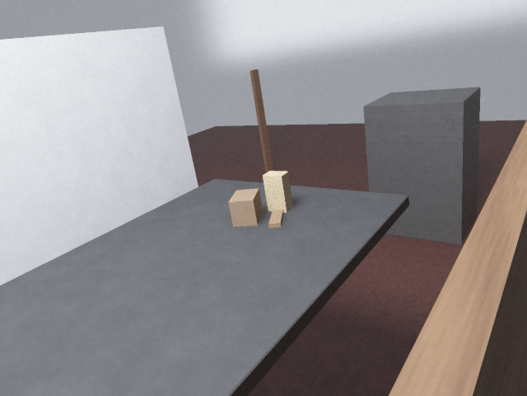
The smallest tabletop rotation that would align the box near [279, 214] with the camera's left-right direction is 83 deg.
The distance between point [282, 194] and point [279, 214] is 5 centimetres.
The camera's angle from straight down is 70 deg.
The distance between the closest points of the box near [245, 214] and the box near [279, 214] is 3 centimetres.
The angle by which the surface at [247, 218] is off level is 90 deg.
